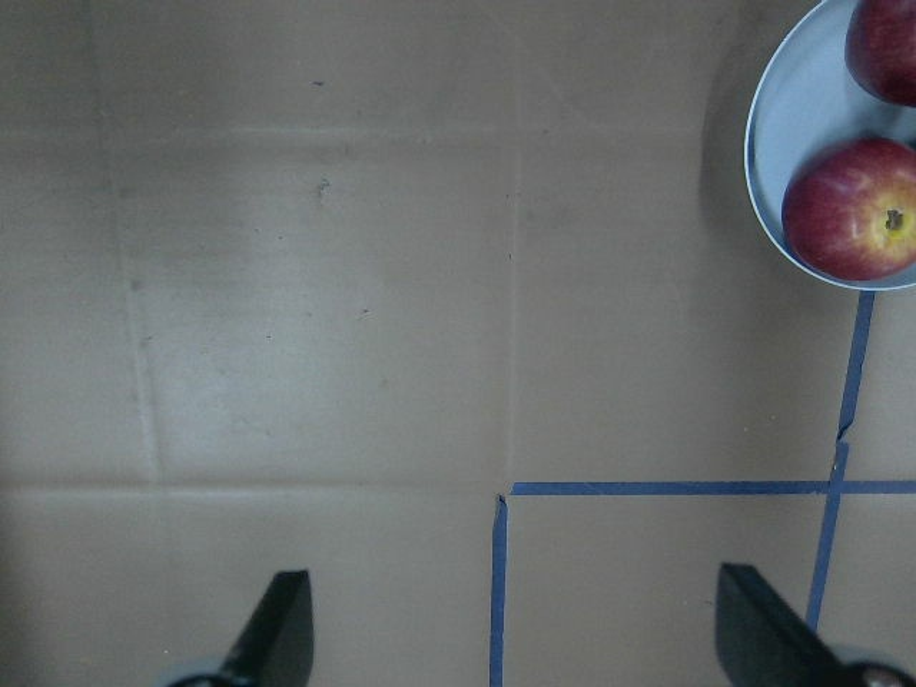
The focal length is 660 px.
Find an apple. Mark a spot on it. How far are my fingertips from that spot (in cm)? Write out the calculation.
Where the fingertips would meet: pixel (511, 587), depth: about 16.0 cm
Apple: pixel (850, 196), depth: about 34.8 cm
Forward = object depth - fingertip depth = 34.8 - 16.0 = 18.8 cm
Right of the fingertips: about 19.2 cm
Down from the fingertips: about -13.5 cm
Straight-line distance = sqrt(forward^2 + right^2 + down^2) = sqrt(18.8^2 + 19.2^2 + (-13.5)^2) = 30.1 cm
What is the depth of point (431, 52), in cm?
38.9
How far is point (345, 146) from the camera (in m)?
0.403
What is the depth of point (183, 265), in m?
0.422
